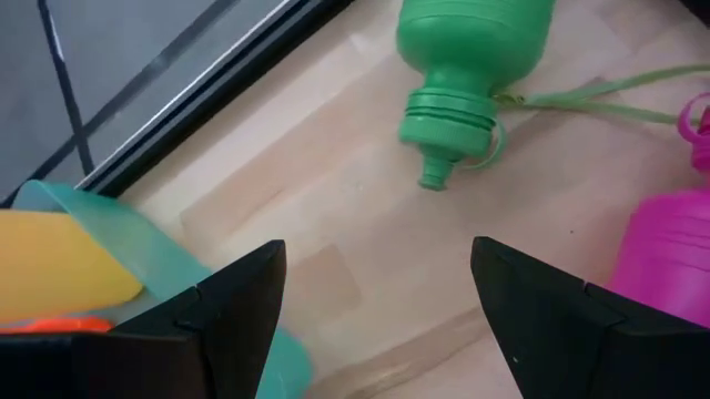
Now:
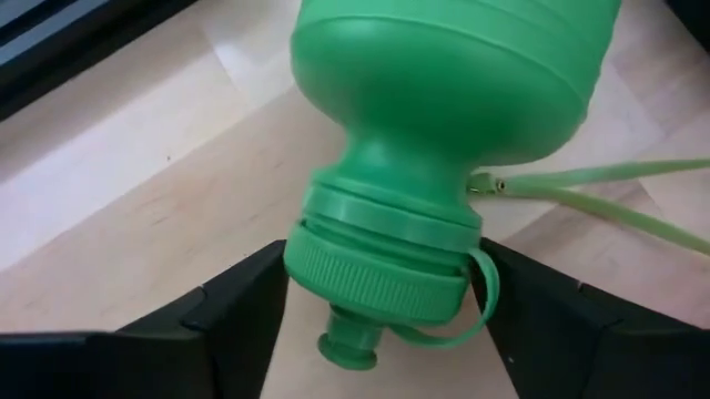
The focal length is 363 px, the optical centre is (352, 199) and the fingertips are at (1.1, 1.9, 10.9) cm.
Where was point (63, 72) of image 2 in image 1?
[266, 67]
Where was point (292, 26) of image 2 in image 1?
[396, 24]
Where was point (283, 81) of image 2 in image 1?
[387, 49]
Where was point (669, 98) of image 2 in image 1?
[636, 28]
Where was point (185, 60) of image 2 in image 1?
[333, 46]
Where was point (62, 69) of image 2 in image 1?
[266, 66]
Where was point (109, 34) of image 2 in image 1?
[291, 42]
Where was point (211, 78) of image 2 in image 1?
[348, 53]
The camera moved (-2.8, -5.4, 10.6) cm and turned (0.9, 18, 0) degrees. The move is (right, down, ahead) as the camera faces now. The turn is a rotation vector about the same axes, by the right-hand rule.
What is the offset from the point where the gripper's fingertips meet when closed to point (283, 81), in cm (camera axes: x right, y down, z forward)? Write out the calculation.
In image 1: (387, 49)
Lens distortion: small, but the parallax is too slight for a reliable depth
Depth by eye ≈ 14.0 cm
Right of the camera = (x − centre x) × depth / focal length = (283 − 352) × 14.0 / 363 = -2.7 cm
Down from the camera = (y − centre y) × depth / focal length = (81 − 199) × 14.0 / 363 = -4.6 cm
Offset = (right, down, depth) − fingertips = (-2.7, -4.6, 14.0) − (1.1, 1.9, 10.9) = (-3.8, -6.5, 3.1) cm
Is that point where the fingertips would close? no
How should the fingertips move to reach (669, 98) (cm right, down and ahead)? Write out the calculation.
In image 1: (636, 28)
Lens distortion: small
Corrected for the turn = (636, 28) rotated by (-0.9, -18, 0) degrees = (483, 62)
Disparity in x = 483 − 669 = -186 px
Pixels from centre = 483 − 352 = 131 px
Depth = (focal length × move right − pixels from centre × move ahead) / disparity = (363 × (-2.8) − 131 × 10.6) / (-186) = (-1016.4 − 1388.6) / (-186) = -2405 / (-186) = 12.9 cm
Right of the camera ≈ 11.4 cm
Down from the camera ≈ -3.7 cm
Offset = (right, down, depth) − fingertips = (11.4, -3.7, 12.9) − (1.1, 1.9, 10.9) = (10.3, -5.6, 2.0) cm
Is that point where the fingertips would close? no
